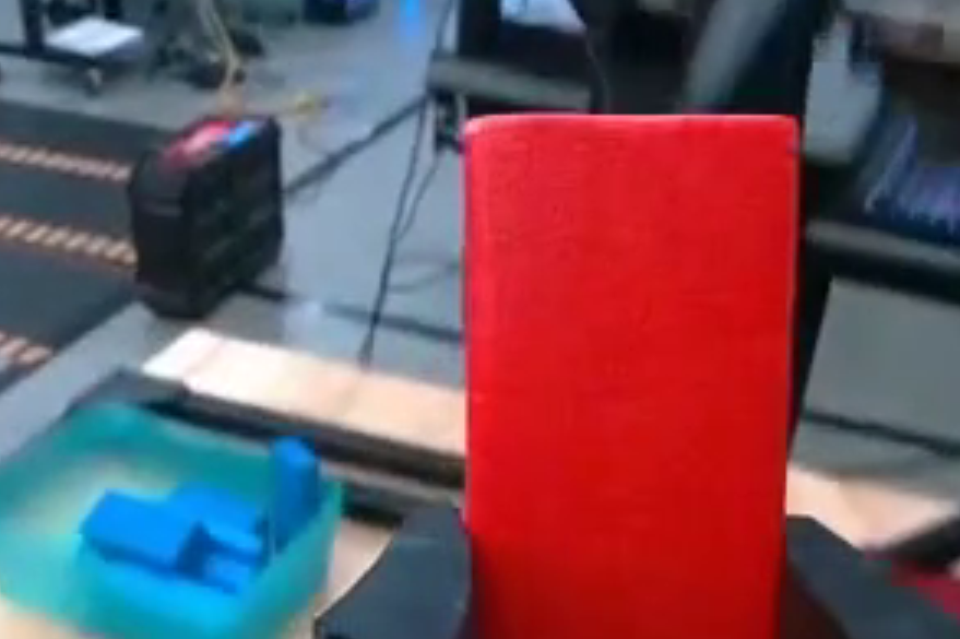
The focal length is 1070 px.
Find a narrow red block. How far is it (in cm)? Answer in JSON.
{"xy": [630, 211], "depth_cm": 9.6}
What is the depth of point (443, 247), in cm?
322.7
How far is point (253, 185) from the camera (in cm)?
286.5
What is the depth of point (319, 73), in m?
4.780
